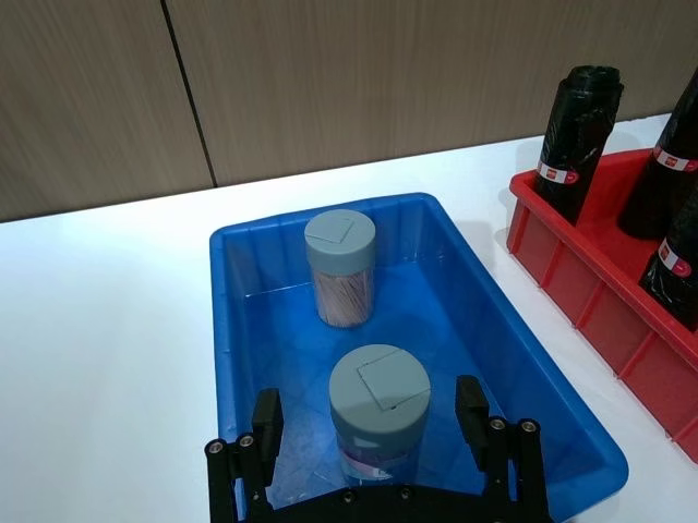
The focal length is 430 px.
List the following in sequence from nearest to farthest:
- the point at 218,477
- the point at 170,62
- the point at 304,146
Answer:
the point at 218,477 < the point at 170,62 < the point at 304,146

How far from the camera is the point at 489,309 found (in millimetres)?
268

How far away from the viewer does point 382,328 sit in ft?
1.09

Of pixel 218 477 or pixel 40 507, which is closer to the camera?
pixel 218 477

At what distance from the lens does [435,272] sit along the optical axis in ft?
1.14

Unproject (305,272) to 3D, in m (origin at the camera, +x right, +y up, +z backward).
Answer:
(-0.038, -0.014, -0.360)

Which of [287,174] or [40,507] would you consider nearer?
[40,507]

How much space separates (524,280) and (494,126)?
256 mm

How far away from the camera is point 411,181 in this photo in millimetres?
498

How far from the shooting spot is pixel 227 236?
12.43 inches

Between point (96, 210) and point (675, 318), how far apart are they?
0.53 meters

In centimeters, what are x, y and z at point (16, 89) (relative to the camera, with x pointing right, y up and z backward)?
(-30.2, 15.0, -38.4)

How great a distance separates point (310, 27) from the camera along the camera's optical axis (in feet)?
1.37

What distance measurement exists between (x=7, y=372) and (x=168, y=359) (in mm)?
118

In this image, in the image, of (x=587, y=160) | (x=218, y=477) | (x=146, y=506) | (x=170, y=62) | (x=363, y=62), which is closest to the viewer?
(x=218, y=477)

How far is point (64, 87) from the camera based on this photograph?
393 mm

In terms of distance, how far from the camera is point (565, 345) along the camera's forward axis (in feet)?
1.06

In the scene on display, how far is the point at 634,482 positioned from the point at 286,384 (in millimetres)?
220

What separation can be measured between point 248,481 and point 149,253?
12.84 inches

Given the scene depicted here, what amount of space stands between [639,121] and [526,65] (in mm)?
219

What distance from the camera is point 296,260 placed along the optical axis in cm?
34.9

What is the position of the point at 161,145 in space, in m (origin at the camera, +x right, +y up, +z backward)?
(-0.201, 0.117, -0.453)
